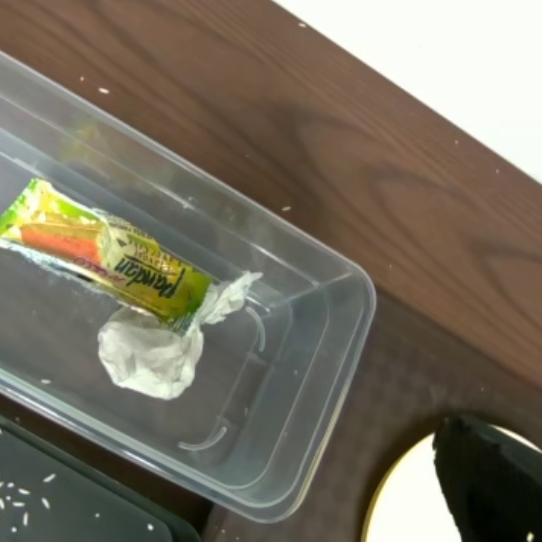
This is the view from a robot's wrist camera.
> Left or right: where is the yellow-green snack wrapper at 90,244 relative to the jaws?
With respect to the fingers, the yellow-green snack wrapper at 90,244 is located on the left.
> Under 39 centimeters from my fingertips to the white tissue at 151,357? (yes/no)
Yes
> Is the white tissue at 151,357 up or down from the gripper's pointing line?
In gripper coordinates, the vertical direction toward the white tissue at 151,357 is down.
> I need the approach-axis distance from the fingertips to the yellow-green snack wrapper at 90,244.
Counting only the direction the gripper points, the yellow-green snack wrapper at 90,244 is ahead of the jaw tips by 20.5 centimeters.
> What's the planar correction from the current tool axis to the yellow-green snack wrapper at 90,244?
To center the yellow-green snack wrapper at 90,244 on the tool axis, the gripper moves 7.2 centimeters left and 4.6 centimeters down.
